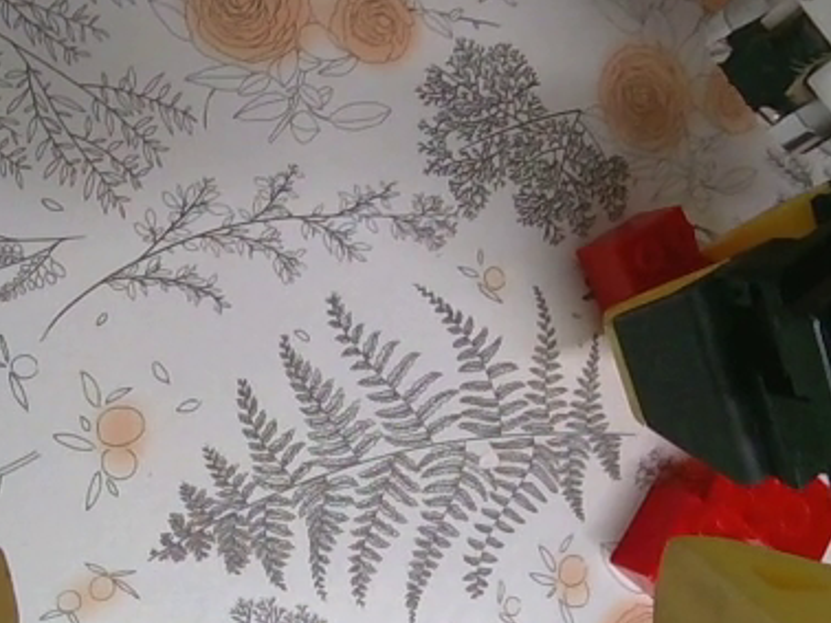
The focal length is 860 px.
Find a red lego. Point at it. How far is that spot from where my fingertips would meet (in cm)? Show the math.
Where the fingertips would meet: at (336, 579), depth ≈ 9.4 cm
Red lego: at (643, 254), depth ≈ 27.4 cm
Forward = object depth - fingertip depth = 27.4 - 9.4 = 18.0 cm
Right of the fingertips ≈ 10.2 cm
Down from the fingertips ≈ -3.8 cm
Total distance = √(forward² + right² + down²) = √(18.0² + 10.2² + (-3.8)²) = 21.0 cm
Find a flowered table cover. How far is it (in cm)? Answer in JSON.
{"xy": [124, 126], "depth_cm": 24.2}
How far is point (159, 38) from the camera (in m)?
0.25
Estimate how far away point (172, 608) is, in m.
0.24
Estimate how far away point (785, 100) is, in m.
0.20
